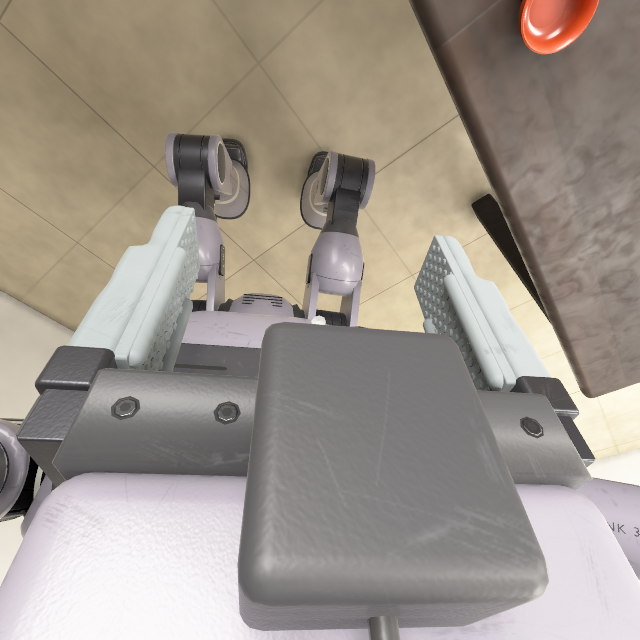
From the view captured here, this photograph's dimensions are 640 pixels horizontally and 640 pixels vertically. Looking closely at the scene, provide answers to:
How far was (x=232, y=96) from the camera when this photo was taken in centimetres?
104.7

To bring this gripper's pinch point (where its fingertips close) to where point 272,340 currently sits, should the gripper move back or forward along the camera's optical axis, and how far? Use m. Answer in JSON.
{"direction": "back", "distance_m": 0.102}

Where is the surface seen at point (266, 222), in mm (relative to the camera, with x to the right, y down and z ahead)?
(-191, -348, 1321)

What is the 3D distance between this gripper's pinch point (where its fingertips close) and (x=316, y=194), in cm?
82.0

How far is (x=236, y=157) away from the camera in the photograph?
3.652ft

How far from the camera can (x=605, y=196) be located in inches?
18.72

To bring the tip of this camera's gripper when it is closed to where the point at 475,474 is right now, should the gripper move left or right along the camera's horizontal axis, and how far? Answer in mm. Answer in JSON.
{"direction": "right", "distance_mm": 20}

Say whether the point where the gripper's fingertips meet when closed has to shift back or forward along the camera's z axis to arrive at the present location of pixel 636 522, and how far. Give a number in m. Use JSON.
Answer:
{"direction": "forward", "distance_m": 0.149}

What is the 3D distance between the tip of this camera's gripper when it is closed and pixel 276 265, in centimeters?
131.8

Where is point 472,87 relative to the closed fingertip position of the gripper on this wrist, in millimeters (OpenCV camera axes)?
(161, -213, 230)

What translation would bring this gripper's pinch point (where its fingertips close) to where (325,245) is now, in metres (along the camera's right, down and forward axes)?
(0.014, -0.126, 0.617)

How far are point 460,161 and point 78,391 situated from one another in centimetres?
133.3

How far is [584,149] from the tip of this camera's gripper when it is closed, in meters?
0.452

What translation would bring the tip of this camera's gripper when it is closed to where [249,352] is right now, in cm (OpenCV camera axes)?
(-8.2, 6.8, 28.5)

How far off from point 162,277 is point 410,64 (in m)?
1.167

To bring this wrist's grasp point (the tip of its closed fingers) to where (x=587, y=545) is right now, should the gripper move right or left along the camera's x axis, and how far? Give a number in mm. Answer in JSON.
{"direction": "right", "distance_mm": 45}

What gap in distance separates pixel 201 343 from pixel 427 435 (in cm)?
42.7

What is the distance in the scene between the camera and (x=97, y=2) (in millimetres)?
900

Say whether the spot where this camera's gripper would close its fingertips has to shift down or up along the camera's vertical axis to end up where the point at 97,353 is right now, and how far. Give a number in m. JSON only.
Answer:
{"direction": "down", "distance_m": 0.037}

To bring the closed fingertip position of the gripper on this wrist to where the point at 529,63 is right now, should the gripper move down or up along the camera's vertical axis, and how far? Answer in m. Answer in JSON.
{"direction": "up", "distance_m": 0.230}
